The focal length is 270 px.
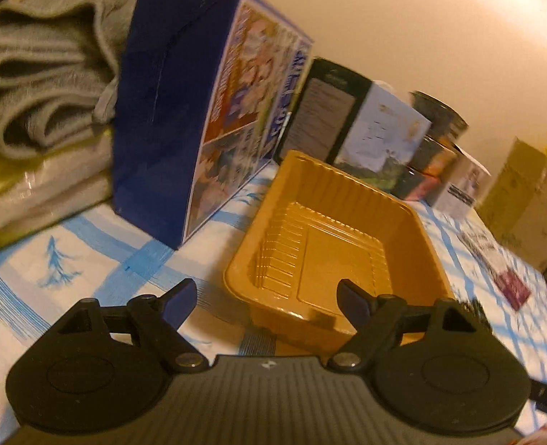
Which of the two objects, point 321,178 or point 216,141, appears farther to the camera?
point 321,178

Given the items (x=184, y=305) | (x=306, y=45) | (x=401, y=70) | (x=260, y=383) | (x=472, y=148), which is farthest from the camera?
(x=472, y=148)

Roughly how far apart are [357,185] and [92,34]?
36.5 centimetres

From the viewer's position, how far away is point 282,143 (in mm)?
453

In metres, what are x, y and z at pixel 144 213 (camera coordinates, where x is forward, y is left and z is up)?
(0.231, 0.121, 0.008)

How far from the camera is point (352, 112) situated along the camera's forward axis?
342 millimetres

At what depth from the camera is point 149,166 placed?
0.206 m

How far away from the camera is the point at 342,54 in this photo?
0.956 m

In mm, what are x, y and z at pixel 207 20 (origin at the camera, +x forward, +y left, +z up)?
(134, 42, 131)

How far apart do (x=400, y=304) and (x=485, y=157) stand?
4.918ft

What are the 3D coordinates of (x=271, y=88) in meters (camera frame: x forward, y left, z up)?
(0.274, 0.002, 0.150)

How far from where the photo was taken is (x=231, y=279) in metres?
0.155

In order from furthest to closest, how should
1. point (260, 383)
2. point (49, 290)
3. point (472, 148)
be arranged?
point (472, 148) → point (49, 290) → point (260, 383)

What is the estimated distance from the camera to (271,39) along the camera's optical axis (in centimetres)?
20.1

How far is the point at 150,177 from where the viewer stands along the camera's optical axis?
21.0 centimetres

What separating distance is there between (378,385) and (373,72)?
121.8cm

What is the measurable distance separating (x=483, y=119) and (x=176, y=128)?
144.9 centimetres

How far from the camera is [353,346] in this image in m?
0.066

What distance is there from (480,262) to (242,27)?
673 millimetres

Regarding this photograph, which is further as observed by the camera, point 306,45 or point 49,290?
point 306,45

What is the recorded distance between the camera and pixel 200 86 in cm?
16.1

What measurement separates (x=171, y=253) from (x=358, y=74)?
0.330 metres

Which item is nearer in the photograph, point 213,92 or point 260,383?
point 260,383
